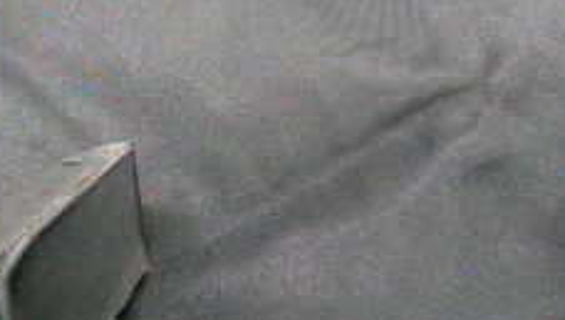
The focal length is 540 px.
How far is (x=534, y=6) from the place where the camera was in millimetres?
115

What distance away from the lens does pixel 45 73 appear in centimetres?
11.5

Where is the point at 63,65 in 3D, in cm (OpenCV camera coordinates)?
(-4.6, -2.0, 11.5)

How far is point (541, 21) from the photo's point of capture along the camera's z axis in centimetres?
11.2

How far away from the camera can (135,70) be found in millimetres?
114

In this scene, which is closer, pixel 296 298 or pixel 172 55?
pixel 296 298

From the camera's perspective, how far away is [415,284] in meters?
0.096

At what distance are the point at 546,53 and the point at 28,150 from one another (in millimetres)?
107

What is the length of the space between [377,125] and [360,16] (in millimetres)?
28

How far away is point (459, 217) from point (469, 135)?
1.8cm

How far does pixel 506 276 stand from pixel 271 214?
45 millimetres

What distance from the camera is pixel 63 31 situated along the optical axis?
12.0cm

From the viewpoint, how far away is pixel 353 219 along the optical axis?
0.104 meters

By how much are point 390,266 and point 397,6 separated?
0.196 feet

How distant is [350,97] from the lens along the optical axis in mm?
113

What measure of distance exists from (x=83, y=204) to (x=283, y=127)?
0.044 metres

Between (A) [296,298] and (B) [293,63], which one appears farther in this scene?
(B) [293,63]

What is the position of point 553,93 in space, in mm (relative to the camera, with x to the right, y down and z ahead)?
(57, -14, 107)

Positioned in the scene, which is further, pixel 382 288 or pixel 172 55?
pixel 172 55

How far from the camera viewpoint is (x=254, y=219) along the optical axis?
0.103 metres

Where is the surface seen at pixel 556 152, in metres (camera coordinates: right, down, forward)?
(0.055, -0.001, 0.104)
